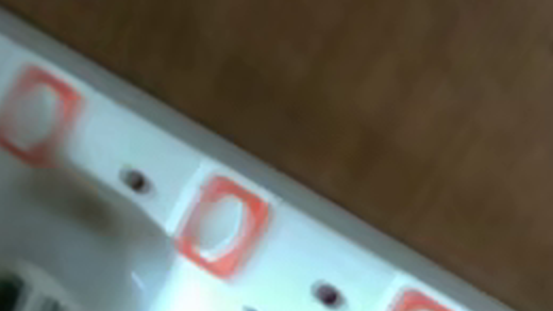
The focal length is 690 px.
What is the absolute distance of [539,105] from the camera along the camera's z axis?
0.563 ft

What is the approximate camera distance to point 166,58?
19.0 cm

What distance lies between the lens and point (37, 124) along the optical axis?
0.174 metres

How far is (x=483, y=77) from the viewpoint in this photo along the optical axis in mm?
173

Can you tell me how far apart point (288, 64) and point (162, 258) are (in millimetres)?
60

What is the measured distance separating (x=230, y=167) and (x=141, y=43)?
1.83 inches

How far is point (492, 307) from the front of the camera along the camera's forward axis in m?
0.175

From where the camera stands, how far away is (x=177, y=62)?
0.623 ft

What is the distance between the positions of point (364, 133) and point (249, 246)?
1.69 inches

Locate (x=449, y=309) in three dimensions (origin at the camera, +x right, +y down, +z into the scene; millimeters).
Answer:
(42, 37, 166)

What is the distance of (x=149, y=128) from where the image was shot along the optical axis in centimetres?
17.0

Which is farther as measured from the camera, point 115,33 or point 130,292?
point 115,33

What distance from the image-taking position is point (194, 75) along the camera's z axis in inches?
7.47

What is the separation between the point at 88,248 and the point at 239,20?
0.242 feet

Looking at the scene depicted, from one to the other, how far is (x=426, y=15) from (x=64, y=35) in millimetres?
99

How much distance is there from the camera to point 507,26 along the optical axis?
16.9 centimetres

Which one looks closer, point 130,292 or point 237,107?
point 130,292

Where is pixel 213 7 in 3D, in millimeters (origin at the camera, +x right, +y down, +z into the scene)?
(-17, -38, 184)

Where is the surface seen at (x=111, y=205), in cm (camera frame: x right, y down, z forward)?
(-3.8, 1.2, 16.0)
